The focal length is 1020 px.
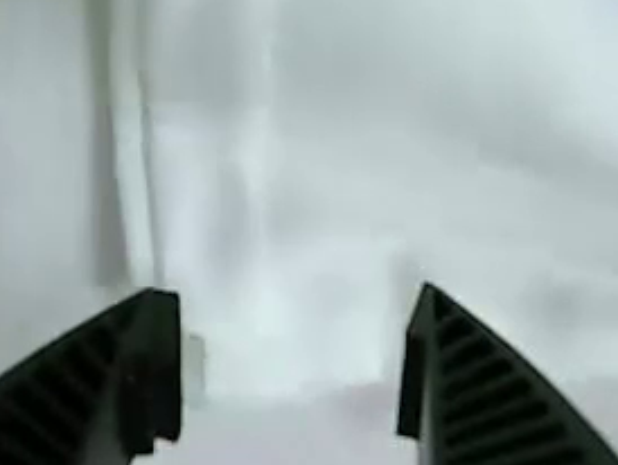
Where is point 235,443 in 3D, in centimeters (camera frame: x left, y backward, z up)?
(1.4, -19.6, -4.0)

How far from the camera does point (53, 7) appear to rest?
154 millimetres

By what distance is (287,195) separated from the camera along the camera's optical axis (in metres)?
0.173

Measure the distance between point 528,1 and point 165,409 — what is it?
3.35 inches

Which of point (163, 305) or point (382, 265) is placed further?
point (382, 265)

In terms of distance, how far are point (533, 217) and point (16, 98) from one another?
8.9 cm

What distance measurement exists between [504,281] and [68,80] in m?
0.084

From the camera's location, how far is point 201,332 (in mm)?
184

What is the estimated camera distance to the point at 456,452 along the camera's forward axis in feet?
0.333

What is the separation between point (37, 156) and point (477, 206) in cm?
7.5

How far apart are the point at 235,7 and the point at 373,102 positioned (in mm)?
28

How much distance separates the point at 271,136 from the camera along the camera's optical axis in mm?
168

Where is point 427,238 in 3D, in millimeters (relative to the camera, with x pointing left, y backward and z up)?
(-20, -179, -1)

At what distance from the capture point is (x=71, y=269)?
0.176 m

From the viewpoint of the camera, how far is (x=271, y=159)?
0.557 feet

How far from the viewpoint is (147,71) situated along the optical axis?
0.527 ft

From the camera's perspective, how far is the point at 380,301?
0.604ft

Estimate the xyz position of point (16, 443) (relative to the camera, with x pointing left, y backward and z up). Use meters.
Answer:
(0.029, -0.101, -0.021)

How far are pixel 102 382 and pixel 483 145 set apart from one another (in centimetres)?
8.5
